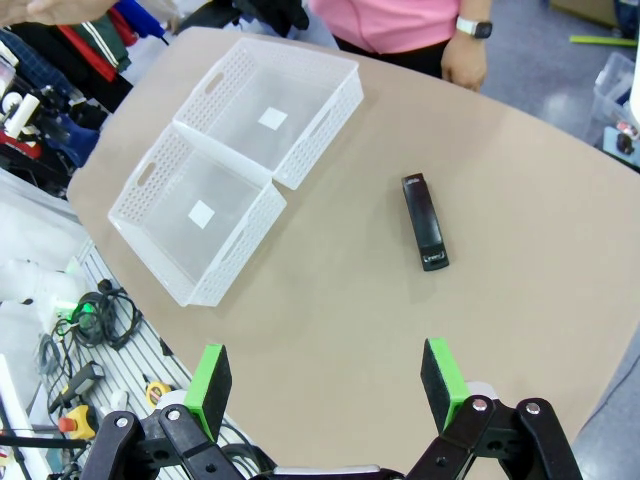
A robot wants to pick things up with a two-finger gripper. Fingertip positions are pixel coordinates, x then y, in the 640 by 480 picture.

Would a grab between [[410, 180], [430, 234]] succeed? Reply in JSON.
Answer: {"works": false, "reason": "finger_hits_object"}

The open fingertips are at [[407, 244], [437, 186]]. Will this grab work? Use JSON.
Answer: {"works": true}

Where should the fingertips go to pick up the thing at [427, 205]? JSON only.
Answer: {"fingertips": [[406, 229], [444, 218]]}

